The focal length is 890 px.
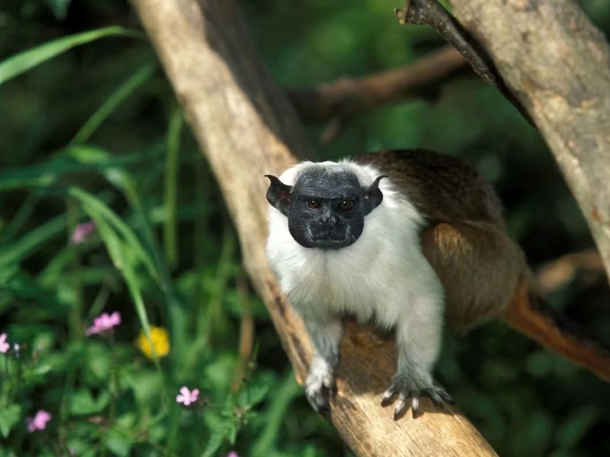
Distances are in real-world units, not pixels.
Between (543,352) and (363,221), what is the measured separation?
228 cm

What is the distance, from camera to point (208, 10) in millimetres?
3613

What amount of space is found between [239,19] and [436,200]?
1281mm

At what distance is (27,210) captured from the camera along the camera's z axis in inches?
155

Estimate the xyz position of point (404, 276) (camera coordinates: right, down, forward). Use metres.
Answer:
(0.30, 0.15, 2.69)

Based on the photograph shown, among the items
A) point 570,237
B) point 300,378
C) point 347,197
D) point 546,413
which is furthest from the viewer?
point 570,237

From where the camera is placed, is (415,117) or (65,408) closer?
(65,408)

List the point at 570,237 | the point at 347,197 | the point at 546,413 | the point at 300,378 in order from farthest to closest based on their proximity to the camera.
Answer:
the point at 570,237 > the point at 546,413 > the point at 300,378 > the point at 347,197

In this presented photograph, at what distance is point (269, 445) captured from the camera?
3.40m

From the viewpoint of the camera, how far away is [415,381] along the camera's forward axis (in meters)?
2.72

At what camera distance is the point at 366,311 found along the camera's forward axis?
282cm

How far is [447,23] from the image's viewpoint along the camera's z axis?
2287mm

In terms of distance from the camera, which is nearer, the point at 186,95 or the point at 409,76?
the point at 186,95

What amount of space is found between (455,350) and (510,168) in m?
1.23

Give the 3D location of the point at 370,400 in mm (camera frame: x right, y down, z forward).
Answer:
(200, 529, 2729)

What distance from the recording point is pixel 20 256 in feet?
12.2

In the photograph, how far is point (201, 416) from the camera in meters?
3.21

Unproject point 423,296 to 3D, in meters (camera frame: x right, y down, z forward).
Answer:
(0.36, 0.21, 2.74)

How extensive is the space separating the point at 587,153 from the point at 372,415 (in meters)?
1.04

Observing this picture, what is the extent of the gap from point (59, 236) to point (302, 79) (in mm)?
1719

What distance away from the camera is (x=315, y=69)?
17.7 ft

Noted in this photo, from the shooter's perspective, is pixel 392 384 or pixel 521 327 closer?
pixel 392 384

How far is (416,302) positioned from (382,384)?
0.29m
